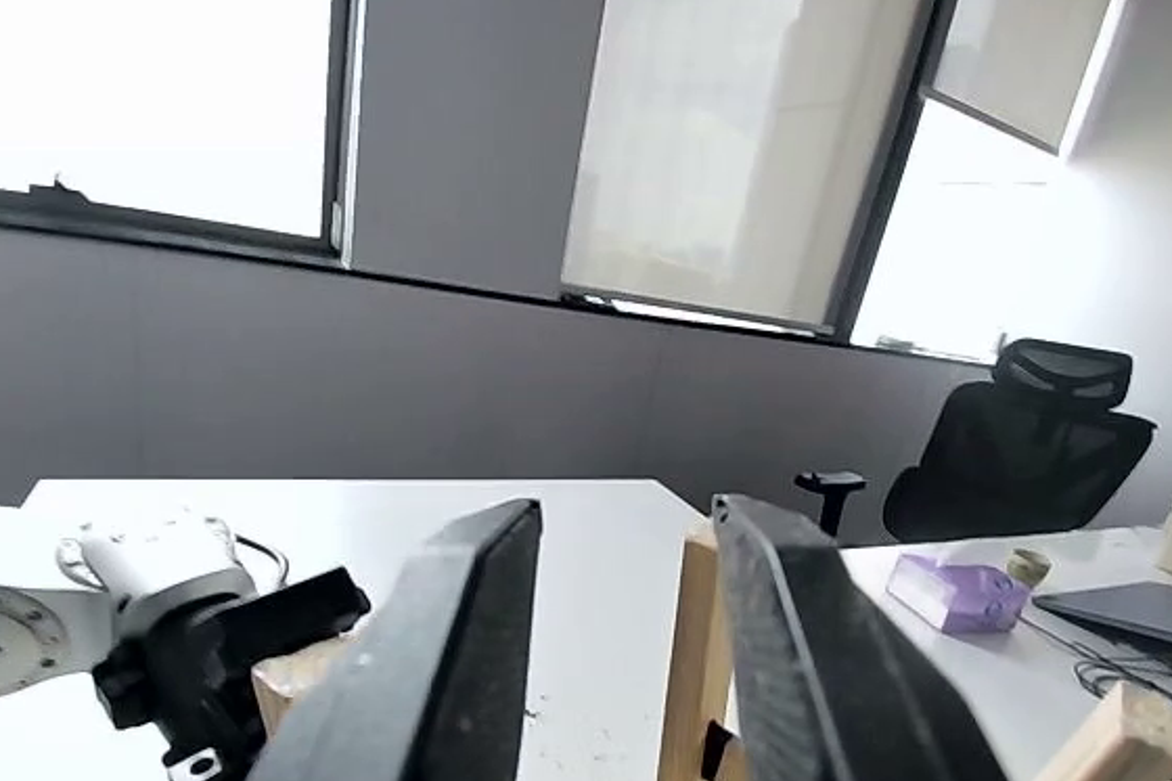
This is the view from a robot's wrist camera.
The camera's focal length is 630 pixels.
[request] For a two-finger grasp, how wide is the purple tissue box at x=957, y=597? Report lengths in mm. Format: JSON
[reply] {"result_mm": 81}
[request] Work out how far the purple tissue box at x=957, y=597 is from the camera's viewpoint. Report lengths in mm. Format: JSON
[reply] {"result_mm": 731}
